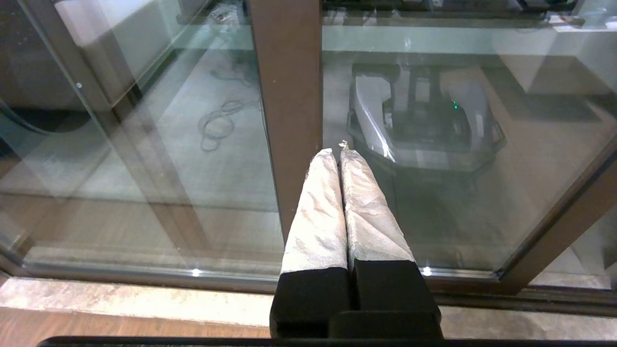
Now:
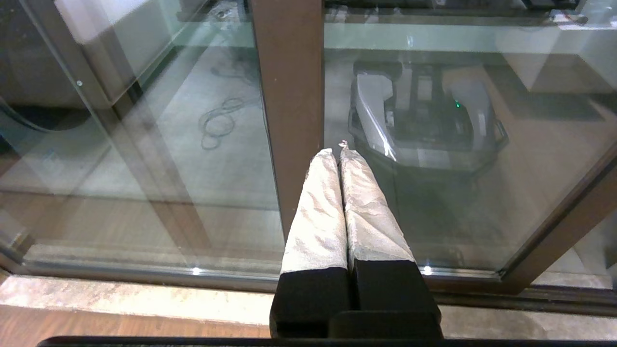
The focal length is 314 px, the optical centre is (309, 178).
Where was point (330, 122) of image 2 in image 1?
[329, 124]
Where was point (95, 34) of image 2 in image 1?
[95, 37]
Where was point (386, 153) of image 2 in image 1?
[385, 154]
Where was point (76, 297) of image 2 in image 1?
[76, 298]
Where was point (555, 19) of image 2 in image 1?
[550, 20]
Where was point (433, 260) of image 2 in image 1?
[432, 260]
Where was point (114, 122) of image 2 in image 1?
[113, 124]
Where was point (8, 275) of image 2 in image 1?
[8, 277]
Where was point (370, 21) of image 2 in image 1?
[368, 23]
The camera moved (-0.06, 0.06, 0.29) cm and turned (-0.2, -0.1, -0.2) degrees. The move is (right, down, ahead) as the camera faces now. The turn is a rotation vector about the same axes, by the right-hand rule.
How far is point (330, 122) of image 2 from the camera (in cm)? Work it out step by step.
In image 1: (329, 124)
Lens distortion: small
Without the rotation = (329, 124) rotated by (0.2, 0.1, 0.2) degrees = (330, 123)
Shift in y = 123 - 122 = 1 px, too small to triangulate
Depth ~ 56.3 cm
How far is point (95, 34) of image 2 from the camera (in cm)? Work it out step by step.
In image 1: (95, 37)
Lens distortion: small
Without the rotation = (95, 37) rotated by (0.2, 0.1, 0.2) degrees = (96, 35)
Shift in x = 96 - 95 = 1 px, too small to triangulate
Depth ~ 47.2 cm
